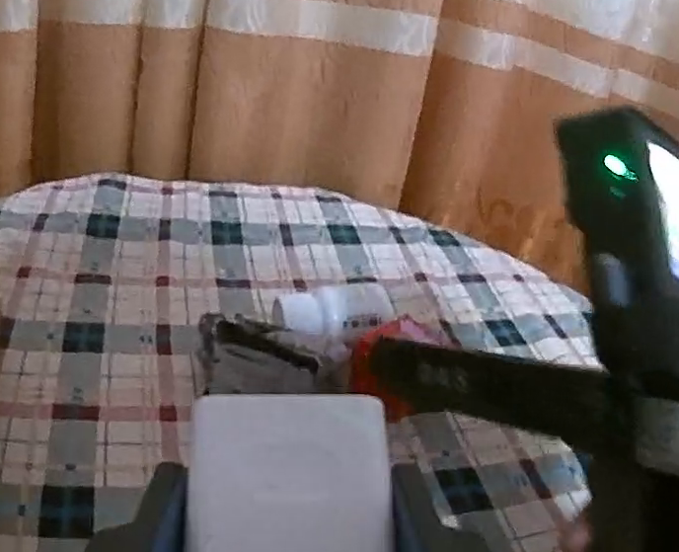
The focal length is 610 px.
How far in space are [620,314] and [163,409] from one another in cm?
19.2

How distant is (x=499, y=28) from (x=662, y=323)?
431 mm

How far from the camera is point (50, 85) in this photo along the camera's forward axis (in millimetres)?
439

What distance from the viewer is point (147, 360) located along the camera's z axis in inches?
10.93

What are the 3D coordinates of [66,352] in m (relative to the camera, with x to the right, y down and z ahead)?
(-0.131, 0.035, 0.268)

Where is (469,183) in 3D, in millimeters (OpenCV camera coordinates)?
(126, -91, 573)

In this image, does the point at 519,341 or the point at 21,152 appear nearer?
the point at 519,341

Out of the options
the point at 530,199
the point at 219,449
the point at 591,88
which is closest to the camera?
the point at 219,449

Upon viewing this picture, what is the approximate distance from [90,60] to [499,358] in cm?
40.9

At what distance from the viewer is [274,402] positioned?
0.371 ft

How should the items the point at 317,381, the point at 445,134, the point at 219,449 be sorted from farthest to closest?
the point at 445,134 > the point at 317,381 > the point at 219,449

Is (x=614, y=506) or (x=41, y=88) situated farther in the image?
(x=41, y=88)

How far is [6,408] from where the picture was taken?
8.96 inches

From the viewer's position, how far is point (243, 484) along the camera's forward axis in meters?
0.100

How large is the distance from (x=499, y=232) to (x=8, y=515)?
61.5 centimetres

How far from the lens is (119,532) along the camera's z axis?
0.087 m

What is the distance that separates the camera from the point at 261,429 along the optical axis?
108mm

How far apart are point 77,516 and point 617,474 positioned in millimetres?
181

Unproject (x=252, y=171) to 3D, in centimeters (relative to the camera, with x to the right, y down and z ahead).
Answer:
(-7.2, -8.8, 49.7)

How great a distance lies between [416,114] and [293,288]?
210 millimetres

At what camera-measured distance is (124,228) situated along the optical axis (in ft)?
1.209

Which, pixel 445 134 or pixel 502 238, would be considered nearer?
pixel 445 134

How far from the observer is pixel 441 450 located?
270mm
